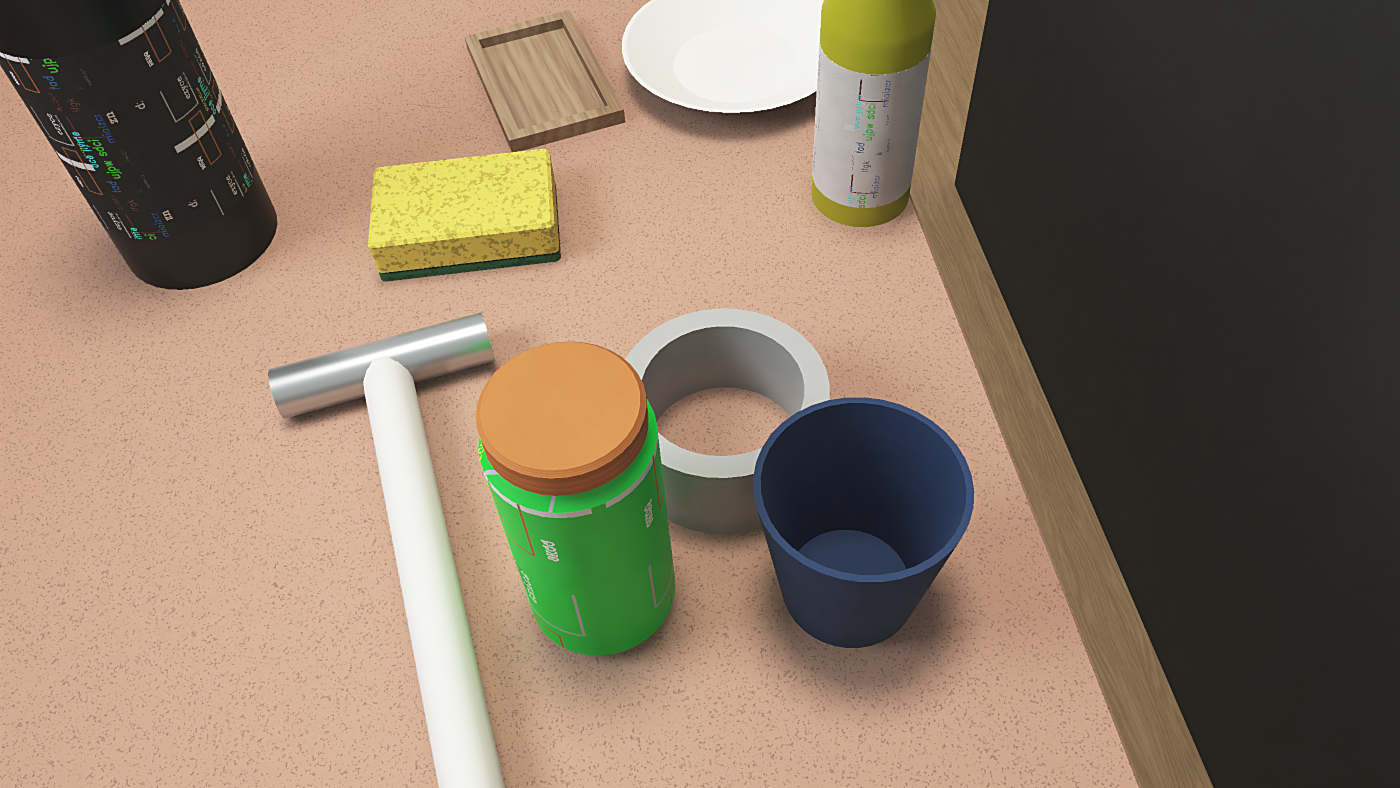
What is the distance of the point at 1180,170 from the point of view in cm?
102.3

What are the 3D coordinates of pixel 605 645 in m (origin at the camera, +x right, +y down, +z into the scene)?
(-0.040, 0.107, 0.472)

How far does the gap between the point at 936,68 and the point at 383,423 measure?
1541 mm

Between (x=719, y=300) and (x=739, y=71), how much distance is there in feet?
0.655

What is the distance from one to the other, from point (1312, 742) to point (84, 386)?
3.159 feet

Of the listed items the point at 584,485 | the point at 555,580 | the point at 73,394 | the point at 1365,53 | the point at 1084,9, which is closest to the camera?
the point at 584,485

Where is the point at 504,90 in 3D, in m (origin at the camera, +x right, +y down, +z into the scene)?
(-0.128, -0.199, 0.728)

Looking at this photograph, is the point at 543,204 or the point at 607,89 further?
the point at 607,89

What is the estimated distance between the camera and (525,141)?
691 mm

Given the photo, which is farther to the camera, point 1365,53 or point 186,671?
point 1365,53

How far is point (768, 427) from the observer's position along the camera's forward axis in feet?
1.830

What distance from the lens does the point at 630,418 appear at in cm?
38.6

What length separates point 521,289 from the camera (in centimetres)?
62.2

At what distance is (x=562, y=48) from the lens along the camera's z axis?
2.473 feet

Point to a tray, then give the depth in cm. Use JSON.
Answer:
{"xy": [543, 81], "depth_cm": 73.2}

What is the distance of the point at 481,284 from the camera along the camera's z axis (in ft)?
2.053

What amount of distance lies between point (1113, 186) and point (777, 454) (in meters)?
0.847

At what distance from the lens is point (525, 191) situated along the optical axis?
0.628 metres
